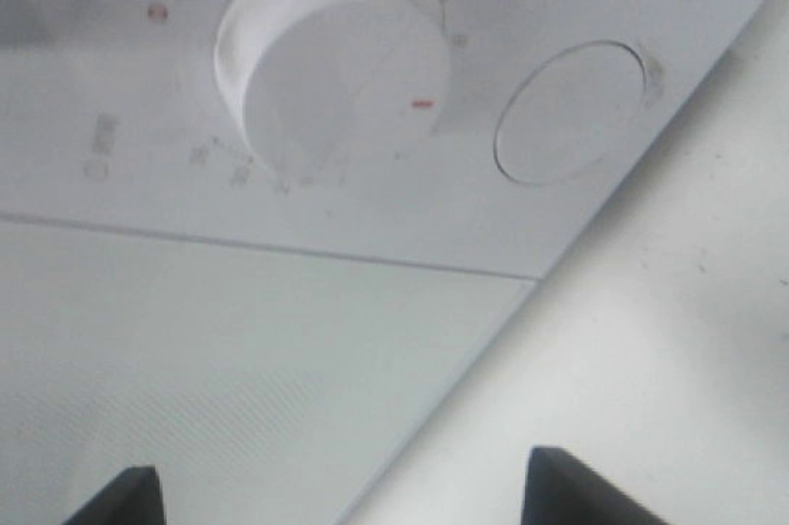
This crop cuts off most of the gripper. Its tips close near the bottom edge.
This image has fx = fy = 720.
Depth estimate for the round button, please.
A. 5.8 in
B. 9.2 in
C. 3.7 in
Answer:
A.
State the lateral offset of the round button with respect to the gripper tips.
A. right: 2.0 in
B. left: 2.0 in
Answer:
A.
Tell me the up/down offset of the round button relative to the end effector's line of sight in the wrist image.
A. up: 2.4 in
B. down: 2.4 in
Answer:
A.
